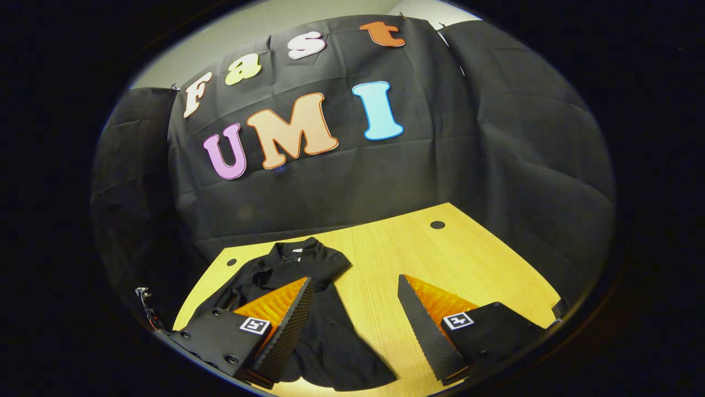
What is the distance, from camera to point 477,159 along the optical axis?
0.660 meters

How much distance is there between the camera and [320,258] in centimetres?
52.7

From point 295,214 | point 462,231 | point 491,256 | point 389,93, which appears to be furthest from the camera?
point 295,214

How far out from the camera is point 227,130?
0.643m

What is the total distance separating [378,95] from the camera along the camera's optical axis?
57.9 centimetres

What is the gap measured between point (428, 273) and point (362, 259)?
0.195 metres

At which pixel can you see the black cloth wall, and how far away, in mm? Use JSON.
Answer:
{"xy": [385, 176], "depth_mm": 732}

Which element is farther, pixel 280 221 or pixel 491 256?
pixel 280 221

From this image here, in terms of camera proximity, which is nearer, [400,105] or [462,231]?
[462,231]

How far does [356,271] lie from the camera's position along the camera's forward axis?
472 mm

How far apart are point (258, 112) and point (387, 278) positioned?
875 millimetres

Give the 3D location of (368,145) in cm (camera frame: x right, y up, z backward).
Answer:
(7.9, 32.4, -68.2)

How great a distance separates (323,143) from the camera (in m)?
0.687

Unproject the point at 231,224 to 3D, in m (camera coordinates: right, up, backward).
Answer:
(-0.664, -0.056, -0.874)

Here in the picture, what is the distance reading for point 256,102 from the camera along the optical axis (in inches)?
23.21

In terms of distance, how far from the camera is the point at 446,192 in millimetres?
740

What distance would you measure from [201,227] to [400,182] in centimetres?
120.5

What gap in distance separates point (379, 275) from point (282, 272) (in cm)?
27.7
